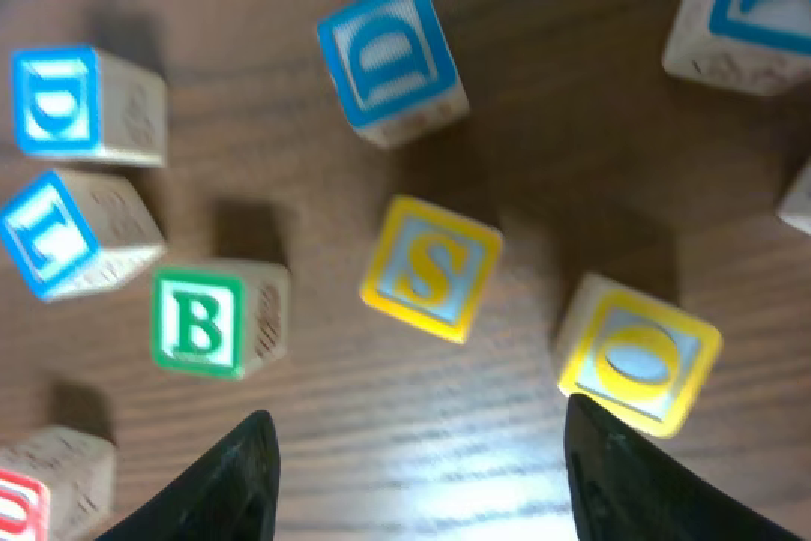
Suppose a detector swapped the horizontal pixel positions of the yellow cube at (x=437, y=248) and the red-lettered wooden cube at (x=41, y=486), with x growing rightward. Would the x-value it gives the yellow cube at (x=437, y=248) be too small or too large?
(A) too small
(B) too large
A
If some code reports x(the yellow cube at (x=437, y=248)) < x(the red-lettered wooden cube at (x=41, y=486)) for this photo, which way across the image, left or right, does its x-axis run?
(A) left
(B) right
A
Suppose the photo is turned upside down. Does the yellow cube at (x=437, y=248) end up nearer the top than the red-lettered wooden cube at (x=41, y=486)?
(A) no
(B) yes
A
